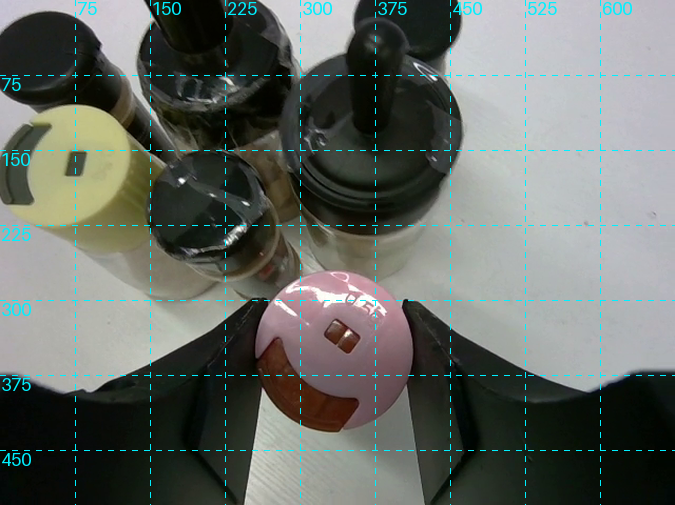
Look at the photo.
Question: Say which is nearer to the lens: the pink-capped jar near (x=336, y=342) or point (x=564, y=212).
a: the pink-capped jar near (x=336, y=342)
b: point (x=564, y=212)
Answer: a

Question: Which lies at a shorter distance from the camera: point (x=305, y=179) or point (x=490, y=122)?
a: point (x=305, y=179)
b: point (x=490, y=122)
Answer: a

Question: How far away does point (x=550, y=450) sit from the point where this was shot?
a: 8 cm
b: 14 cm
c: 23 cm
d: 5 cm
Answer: d

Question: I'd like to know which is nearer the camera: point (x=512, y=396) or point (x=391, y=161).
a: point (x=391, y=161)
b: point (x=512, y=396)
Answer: b

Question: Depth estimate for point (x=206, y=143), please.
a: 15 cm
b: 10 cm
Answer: a

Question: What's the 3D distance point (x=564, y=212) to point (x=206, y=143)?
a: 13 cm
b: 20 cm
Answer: b

